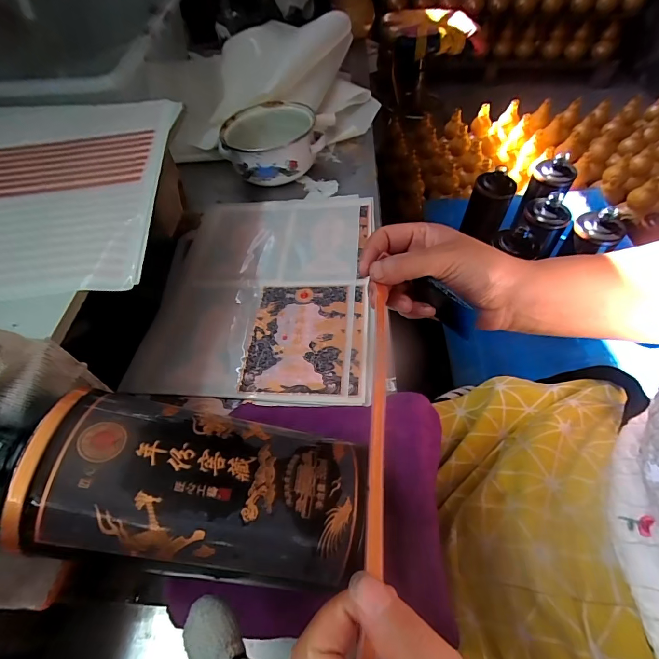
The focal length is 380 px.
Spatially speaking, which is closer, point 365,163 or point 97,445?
point 97,445

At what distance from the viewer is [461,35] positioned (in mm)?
1494

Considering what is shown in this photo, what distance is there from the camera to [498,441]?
381mm

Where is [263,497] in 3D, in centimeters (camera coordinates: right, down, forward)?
(-3.1, 7.9, 17.9)

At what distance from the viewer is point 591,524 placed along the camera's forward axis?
25.8 cm

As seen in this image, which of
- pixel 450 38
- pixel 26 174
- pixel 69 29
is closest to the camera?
pixel 26 174

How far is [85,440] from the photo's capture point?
171 mm

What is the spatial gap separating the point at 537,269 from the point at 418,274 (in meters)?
0.095

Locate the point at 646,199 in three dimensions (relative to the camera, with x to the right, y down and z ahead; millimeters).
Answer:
(904, -369, 1082)

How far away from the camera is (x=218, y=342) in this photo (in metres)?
0.383

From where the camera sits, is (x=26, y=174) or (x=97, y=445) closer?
(x=97, y=445)

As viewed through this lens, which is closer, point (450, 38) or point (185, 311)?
point (185, 311)

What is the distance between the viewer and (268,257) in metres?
0.458

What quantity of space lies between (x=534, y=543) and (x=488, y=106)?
1.484m

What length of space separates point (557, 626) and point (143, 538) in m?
0.258

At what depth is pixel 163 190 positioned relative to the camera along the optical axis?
1.509 ft

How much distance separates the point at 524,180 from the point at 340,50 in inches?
28.75

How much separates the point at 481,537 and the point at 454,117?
1416mm

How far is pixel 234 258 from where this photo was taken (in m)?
0.464

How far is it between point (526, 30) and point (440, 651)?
2534mm

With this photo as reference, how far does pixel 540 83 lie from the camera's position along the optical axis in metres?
2.057

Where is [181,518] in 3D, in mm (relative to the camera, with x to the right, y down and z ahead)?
(-66, 85, 170)

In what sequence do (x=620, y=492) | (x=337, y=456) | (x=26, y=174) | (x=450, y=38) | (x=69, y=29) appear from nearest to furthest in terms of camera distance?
1. (x=337, y=456)
2. (x=620, y=492)
3. (x=26, y=174)
4. (x=69, y=29)
5. (x=450, y=38)
